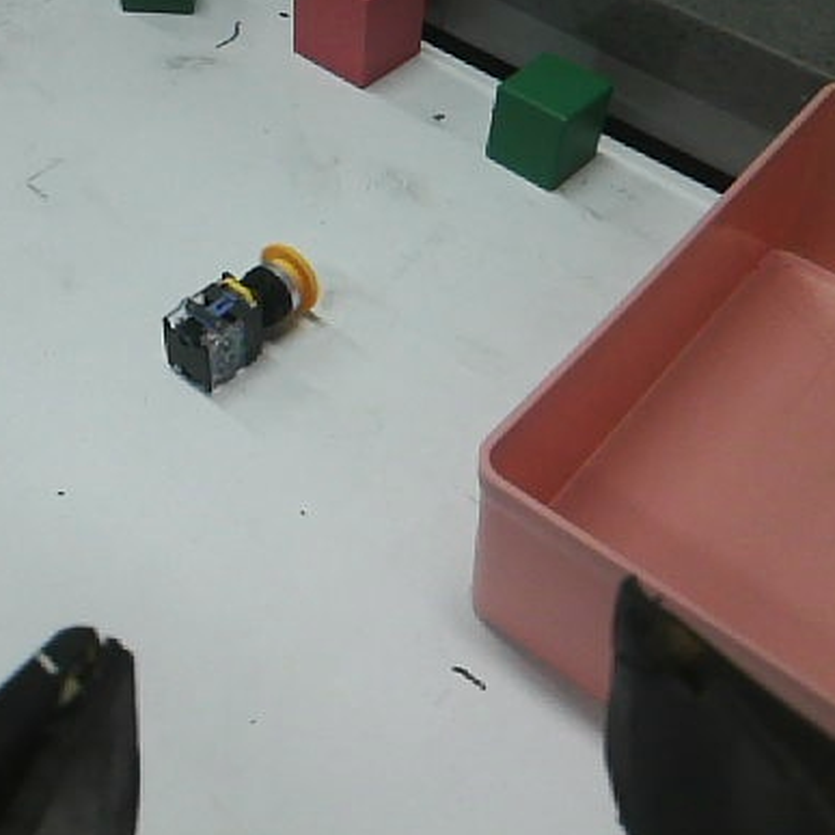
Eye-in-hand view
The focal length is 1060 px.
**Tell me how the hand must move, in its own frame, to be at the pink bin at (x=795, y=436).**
right 207mm, down 120mm and forward 372mm

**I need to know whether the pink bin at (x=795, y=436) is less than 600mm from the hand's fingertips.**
yes

